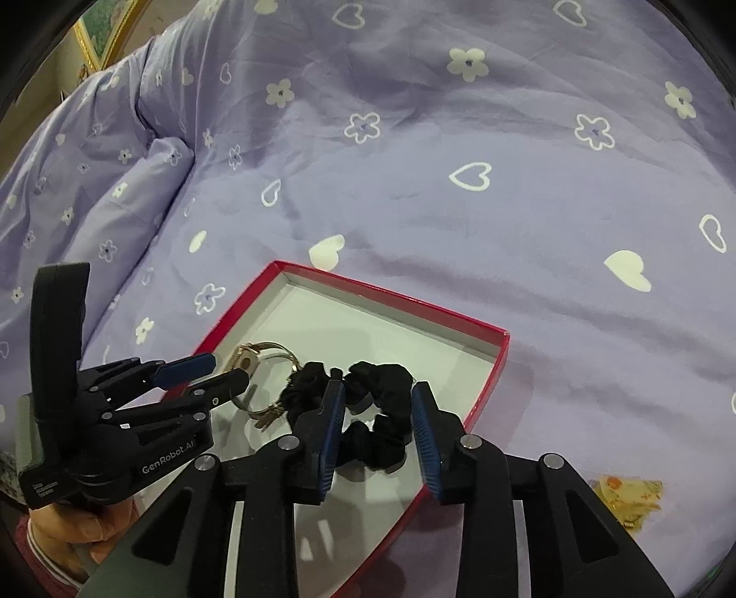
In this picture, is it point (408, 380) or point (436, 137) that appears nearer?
point (408, 380)

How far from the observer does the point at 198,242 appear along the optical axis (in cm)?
34.4

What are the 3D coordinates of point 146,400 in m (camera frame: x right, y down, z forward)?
(-0.245, 0.091, 0.223)

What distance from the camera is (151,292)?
0.337m

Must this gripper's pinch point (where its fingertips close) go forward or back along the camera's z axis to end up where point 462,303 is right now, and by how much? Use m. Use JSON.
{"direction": "forward", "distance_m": 0.039}

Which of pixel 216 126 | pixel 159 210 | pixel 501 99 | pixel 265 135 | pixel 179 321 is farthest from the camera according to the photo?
pixel 159 210

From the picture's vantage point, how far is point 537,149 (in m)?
0.186

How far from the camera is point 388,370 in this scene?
149 millimetres

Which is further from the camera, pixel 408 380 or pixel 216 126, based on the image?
pixel 216 126

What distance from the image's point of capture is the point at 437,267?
18.6 cm

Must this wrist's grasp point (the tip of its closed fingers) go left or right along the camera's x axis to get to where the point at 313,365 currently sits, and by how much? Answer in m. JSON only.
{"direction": "left", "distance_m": 0.036}

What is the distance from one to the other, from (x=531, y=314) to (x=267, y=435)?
0.599ft

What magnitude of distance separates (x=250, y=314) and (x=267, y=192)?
0.573 ft

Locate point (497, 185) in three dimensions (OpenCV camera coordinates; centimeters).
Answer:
(9.6, -10.2, 19.0)

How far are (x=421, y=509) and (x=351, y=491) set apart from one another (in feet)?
0.129

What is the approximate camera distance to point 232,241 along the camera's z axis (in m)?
0.307

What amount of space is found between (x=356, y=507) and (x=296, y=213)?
270 millimetres

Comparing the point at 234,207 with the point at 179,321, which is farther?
the point at 234,207

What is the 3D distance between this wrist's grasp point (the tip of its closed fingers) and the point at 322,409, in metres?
0.036

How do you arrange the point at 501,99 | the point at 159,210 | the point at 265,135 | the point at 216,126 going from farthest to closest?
the point at 159,210
the point at 216,126
the point at 265,135
the point at 501,99

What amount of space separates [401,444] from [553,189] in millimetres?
205

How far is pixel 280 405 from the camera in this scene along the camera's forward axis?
6.71 inches

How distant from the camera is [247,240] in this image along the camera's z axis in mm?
297

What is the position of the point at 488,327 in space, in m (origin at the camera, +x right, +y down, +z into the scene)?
(0.055, 0.006, 0.130)

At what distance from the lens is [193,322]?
258mm

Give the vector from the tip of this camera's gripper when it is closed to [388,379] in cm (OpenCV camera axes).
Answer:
(0.6, -0.4, 1.5)

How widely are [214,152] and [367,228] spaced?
15.64 inches
